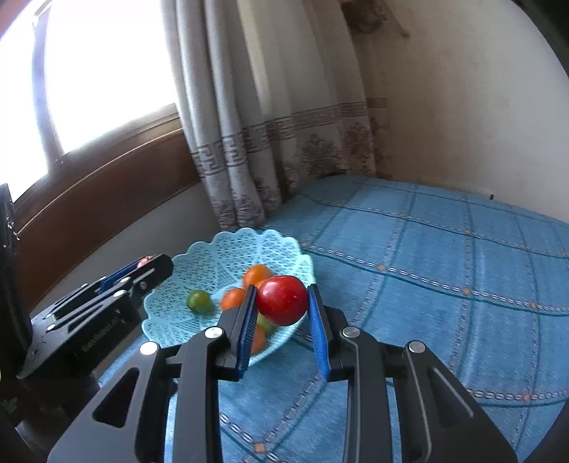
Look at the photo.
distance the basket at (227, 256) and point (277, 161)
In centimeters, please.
Best guess: 24.5 cm.
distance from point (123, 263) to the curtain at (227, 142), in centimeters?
roughly 27.7 cm
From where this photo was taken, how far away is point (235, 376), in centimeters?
Close to 6.6 cm.
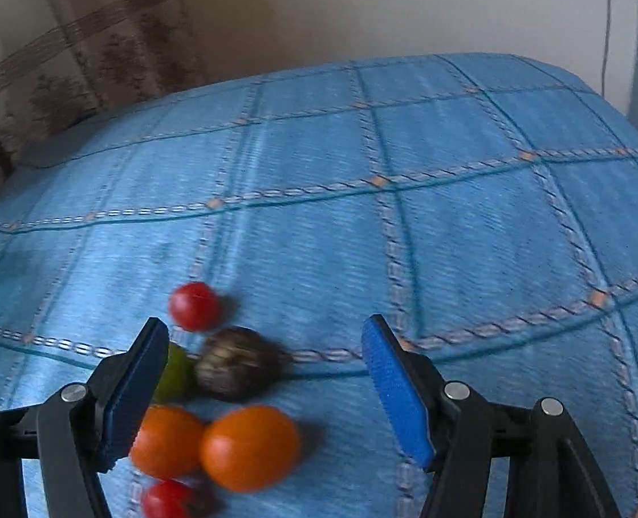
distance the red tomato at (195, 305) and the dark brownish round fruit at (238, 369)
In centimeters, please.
Best guess: 4.8 cm.
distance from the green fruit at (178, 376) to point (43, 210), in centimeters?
roughly 28.6 cm
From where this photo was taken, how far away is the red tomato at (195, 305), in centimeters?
Close to 18.1 cm.
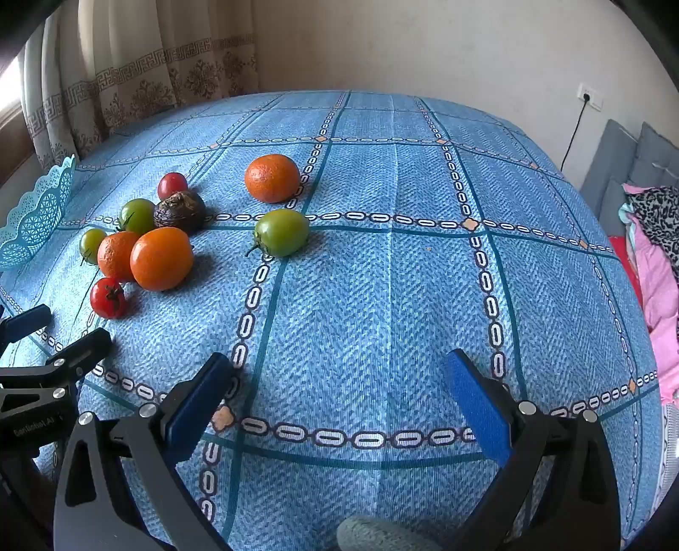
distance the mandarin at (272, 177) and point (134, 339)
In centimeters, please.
Best guess: 13.7 cm.
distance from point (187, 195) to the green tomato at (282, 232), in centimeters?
roughly 9.1 cm
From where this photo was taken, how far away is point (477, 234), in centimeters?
Close to 15.5 cm.
